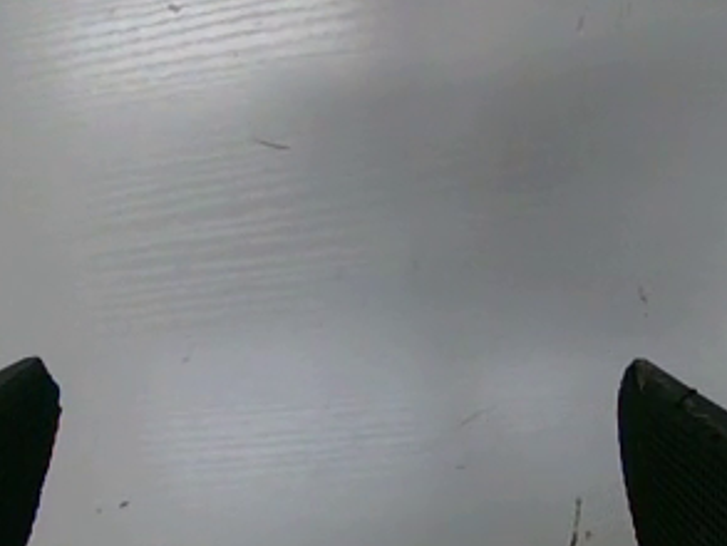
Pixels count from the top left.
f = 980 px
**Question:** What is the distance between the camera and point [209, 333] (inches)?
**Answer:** 14.5 in

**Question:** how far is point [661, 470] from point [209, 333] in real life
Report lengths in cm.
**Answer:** 26.1 cm

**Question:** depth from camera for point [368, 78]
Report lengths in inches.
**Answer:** 13.4 in

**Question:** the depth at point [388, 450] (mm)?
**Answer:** 378 mm

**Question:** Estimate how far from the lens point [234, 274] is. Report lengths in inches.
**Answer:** 14.2 in

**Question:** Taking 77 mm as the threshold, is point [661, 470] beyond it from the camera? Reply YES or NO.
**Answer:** YES

